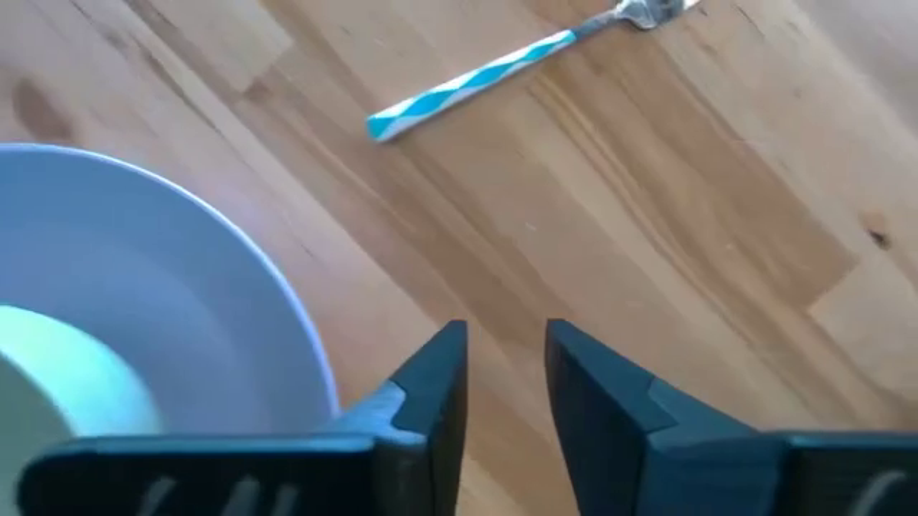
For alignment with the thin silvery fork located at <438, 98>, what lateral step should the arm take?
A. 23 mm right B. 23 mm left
B. 23 mm left
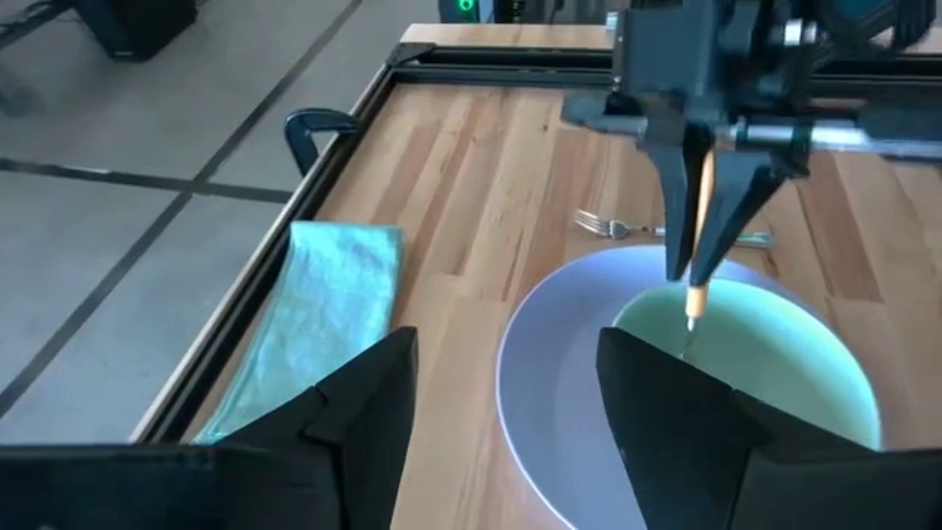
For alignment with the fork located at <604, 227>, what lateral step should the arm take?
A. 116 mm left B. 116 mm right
B. 116 mm right
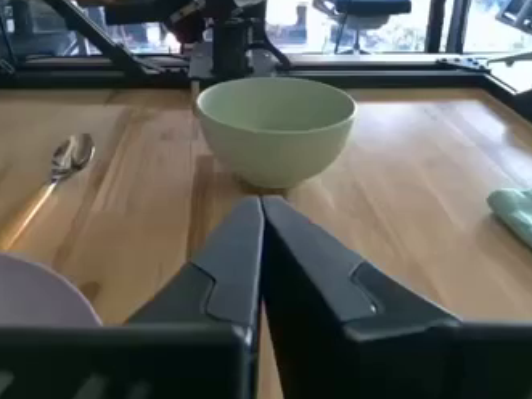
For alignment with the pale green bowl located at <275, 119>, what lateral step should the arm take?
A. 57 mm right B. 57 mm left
A. 57 mm right
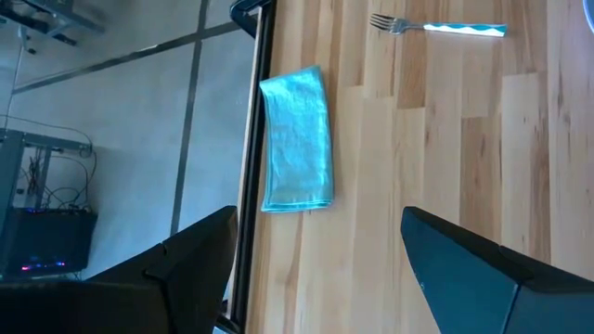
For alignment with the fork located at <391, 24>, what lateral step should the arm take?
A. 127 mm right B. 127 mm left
A. 127 mm right
